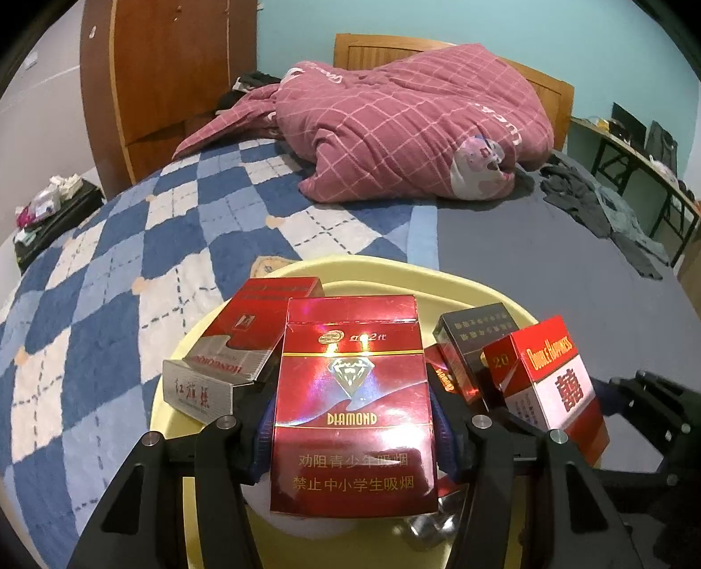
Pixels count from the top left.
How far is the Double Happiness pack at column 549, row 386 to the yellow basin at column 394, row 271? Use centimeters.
14.9
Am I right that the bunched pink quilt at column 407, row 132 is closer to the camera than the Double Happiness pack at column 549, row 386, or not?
No.
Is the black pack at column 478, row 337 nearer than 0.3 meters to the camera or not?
Yes.
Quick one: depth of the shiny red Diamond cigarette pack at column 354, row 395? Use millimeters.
94
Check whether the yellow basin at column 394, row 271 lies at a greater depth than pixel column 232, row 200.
No.
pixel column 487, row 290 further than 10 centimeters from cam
Yes.
